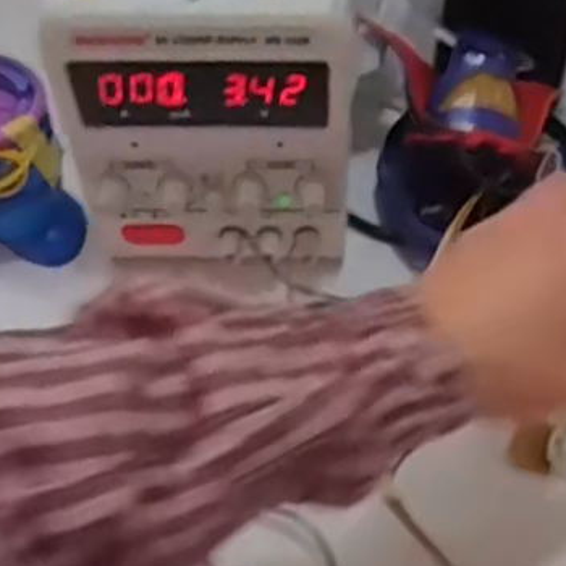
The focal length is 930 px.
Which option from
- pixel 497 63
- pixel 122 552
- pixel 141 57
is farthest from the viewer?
pixel 497 63

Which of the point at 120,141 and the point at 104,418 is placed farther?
the point at 120,141

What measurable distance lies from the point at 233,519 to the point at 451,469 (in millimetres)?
182

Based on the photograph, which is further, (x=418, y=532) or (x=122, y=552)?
(x=418, y=532)

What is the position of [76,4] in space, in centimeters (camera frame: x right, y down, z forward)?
(-8.1, -10.8, 38.1)

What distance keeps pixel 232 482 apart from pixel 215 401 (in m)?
0.03

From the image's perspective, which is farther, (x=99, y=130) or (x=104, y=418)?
(x=99, y=130)

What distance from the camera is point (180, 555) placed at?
255 mm

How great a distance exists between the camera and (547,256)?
0.997 ft

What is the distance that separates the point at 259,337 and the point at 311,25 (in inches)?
6.64

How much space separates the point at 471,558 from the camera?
392mm

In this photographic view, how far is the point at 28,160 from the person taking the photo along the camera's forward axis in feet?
1.53

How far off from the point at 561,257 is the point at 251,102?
0.17 m

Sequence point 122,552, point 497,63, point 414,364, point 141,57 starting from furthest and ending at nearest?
1. point 497,63
2. point 141,57
3. point 414,364
4. point 122,552

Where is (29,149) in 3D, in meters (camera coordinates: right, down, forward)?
(-0.123, -0.064, 0.465)

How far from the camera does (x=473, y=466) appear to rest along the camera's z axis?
1.370 ft

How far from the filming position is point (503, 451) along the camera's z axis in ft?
1.38

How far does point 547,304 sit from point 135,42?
0.20m

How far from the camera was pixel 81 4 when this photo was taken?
0.38m

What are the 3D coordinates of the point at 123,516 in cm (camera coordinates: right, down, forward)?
(-4.2, 6.2, 24.0)

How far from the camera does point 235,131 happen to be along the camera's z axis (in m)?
0.43

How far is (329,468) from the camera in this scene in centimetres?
26.6

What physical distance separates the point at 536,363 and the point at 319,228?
0.21m
